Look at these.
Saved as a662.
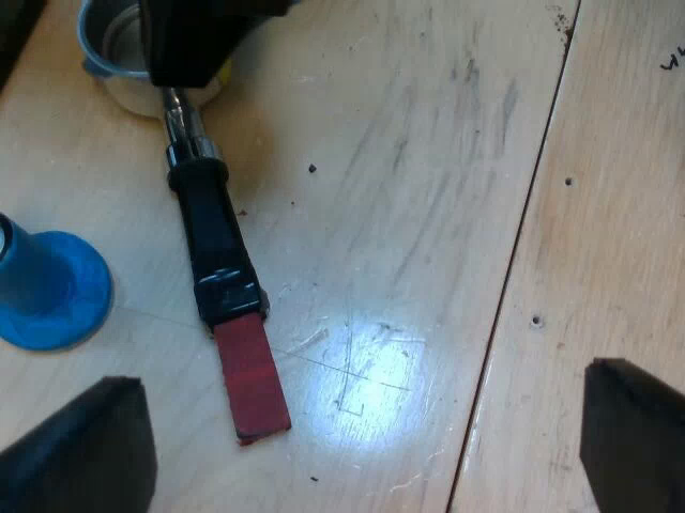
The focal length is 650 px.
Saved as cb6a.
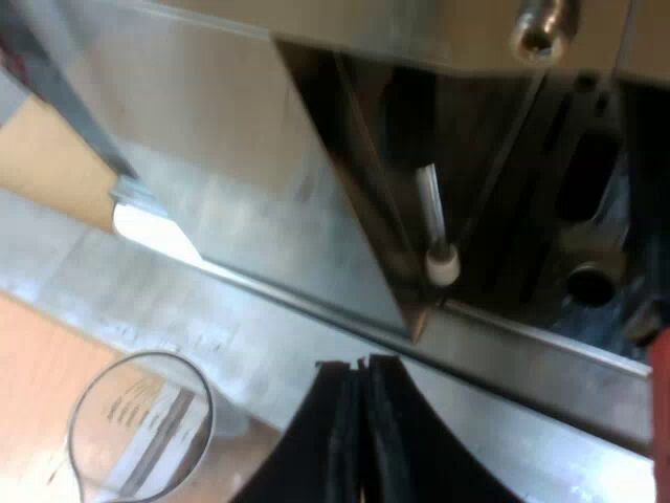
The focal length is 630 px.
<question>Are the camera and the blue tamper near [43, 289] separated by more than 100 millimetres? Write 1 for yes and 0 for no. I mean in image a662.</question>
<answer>1</answer>
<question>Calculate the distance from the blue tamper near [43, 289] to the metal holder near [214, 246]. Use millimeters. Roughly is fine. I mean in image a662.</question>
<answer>64 millimetres</answer>
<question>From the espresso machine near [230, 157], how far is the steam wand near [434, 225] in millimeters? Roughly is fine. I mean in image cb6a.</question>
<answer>72 millimetres</answer>
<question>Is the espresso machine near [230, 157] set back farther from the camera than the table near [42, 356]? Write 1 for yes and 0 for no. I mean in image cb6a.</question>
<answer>0</answer>
